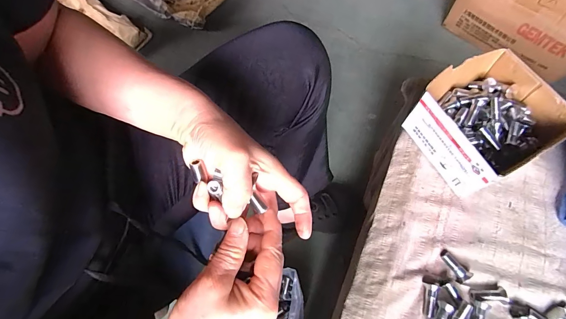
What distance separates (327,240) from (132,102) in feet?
1.691

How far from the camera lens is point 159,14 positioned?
0.948 m

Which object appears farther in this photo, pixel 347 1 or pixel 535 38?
pixel 347 1

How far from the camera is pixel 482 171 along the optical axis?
1.140ft

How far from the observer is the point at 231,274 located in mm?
232

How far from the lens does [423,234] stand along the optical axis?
0.388 metres

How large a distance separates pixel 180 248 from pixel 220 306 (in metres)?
0.249

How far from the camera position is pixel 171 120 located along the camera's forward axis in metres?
0.267

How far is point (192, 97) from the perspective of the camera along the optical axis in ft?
0.848

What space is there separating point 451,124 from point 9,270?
41.6cm

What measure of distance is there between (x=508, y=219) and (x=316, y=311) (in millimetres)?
406

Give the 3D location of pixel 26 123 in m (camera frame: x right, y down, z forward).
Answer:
(-0.156, -0.022, 0.193)

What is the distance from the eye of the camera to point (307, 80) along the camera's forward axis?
1.249 ft

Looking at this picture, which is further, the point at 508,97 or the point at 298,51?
the point at 508,97

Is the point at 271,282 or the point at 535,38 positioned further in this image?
the point at 535,38

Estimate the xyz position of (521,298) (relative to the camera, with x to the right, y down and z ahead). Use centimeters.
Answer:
(27.8, 16.2, 35.8)

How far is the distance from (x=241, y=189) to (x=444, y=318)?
275 mm

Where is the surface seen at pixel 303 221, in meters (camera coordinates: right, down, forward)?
(0.019, 0.057, 0.286)

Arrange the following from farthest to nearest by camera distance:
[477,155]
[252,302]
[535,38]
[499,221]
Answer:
[535,38]
[499,221]
[477,155]
[252,302]

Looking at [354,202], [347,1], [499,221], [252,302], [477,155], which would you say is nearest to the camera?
[252,302]

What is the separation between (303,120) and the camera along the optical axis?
42.0 cm

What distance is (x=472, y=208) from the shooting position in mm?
399

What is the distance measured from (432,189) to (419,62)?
24.59 inches
